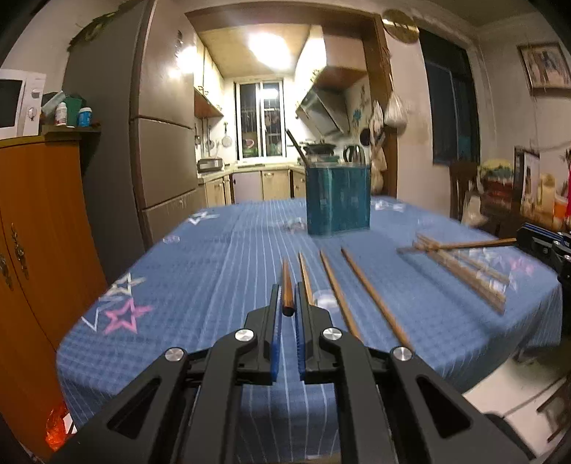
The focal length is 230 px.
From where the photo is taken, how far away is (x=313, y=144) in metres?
2.218

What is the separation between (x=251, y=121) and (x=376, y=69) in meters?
2.446

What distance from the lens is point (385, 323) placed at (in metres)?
0.195

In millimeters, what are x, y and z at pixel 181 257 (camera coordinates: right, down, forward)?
(-193, 47, 384)

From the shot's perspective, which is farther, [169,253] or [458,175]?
[458,175]

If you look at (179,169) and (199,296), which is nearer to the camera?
(199,296)

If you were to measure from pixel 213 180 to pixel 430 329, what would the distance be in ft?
6.506

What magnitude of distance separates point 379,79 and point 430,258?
161.7 cm

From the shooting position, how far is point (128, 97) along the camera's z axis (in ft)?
1.908

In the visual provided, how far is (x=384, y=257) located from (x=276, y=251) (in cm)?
18.4

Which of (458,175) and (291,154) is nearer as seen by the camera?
(458,175)

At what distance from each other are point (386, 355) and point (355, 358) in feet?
0.049

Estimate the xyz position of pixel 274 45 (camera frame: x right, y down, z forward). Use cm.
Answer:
(-14.1, -222.6, 199.8)

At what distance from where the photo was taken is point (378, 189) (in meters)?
1.533

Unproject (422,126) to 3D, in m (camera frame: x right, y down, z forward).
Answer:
(1.027, -0.803, 1.337)

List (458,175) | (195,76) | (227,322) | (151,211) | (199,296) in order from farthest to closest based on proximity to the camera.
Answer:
(195,76) → (458,175) → (151,211) → (199,296) → (227,322)

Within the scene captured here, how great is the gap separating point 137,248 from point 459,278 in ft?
3.222

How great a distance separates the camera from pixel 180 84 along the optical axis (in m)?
0.876

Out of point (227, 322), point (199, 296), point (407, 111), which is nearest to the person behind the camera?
point (227, 322)

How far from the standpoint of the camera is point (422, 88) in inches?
48.81

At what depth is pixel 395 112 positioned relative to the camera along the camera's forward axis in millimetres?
1241

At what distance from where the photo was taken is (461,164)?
1.443m

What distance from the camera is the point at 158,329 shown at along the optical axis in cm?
19.8
